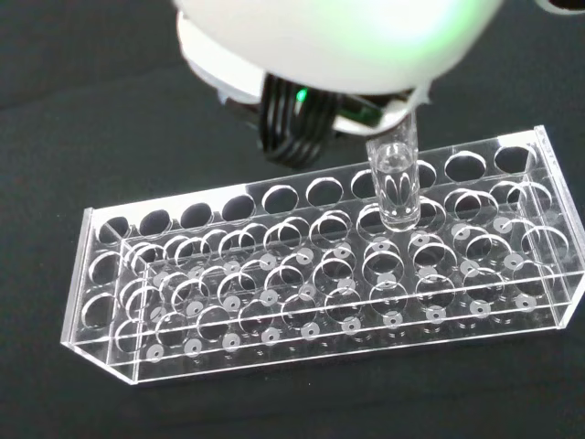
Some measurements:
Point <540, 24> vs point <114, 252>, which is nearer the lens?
point <114, 252>
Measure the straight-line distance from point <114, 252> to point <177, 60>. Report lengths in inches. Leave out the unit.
8.8
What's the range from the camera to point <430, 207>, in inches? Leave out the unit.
12.9
